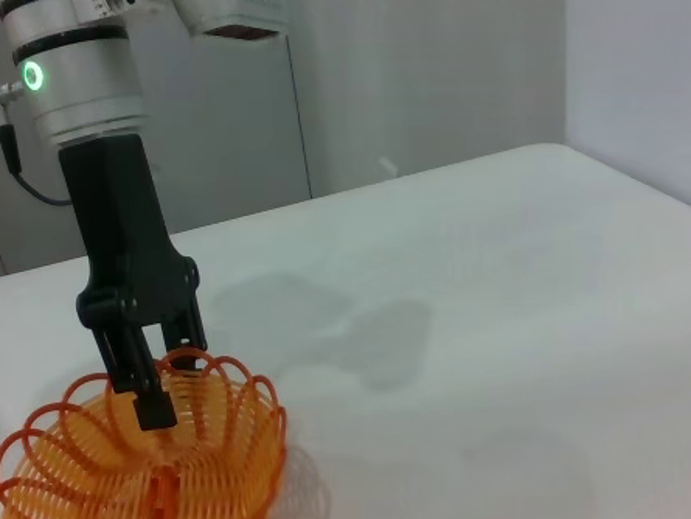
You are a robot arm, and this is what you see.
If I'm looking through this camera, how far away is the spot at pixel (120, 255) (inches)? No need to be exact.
~17 in
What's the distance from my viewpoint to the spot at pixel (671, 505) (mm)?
~454 mm
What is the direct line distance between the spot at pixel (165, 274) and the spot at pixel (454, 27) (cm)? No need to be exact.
~81 cm
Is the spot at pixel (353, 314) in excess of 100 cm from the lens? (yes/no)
No
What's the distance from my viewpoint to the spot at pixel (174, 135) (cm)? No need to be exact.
~213 cm
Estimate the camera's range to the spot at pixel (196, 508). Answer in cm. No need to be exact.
~43 cm
